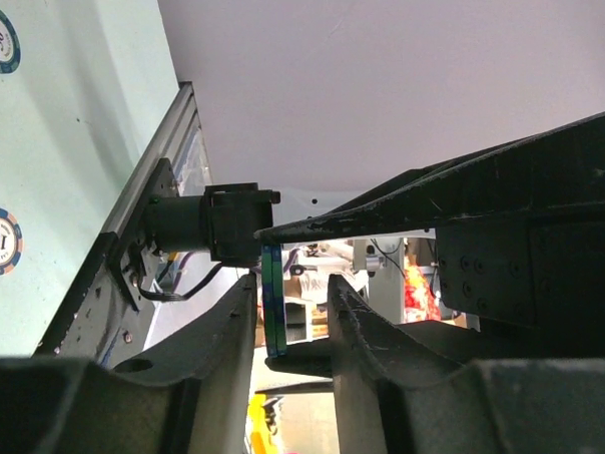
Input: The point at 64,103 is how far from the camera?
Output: It's about 33.4 cm away.
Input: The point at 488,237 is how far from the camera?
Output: It's about 15.4 cm away.
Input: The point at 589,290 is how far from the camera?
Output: It's about 11.9 cm away.
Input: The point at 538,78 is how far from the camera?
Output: It's about 69.3 cm away.
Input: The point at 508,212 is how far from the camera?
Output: It's about 11.7 cm away.
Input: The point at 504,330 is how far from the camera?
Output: It's about 15.1 cm away.
